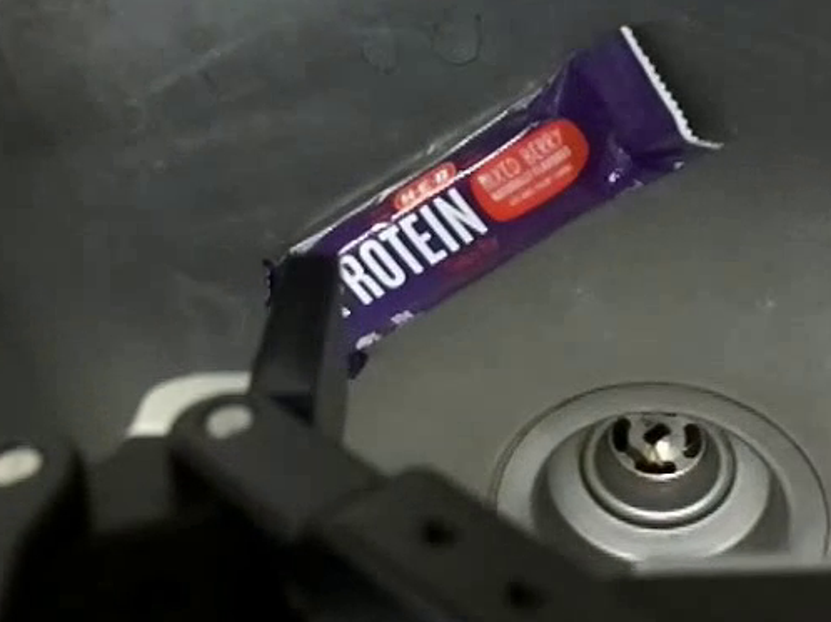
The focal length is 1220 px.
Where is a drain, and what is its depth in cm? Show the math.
Location: (649, 474)
Endpoints: (497, 474), (813, 471)
Apparent span = √((813 − 497)² + (474 − 471)²) = 316 px
True span ≈ 10.5 cm
Distance = focal length × true span / apparent span = 1220 × 10.5 / 316 = 40.5 cm
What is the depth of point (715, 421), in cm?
40.1
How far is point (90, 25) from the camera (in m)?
0.368
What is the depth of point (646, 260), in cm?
37.7
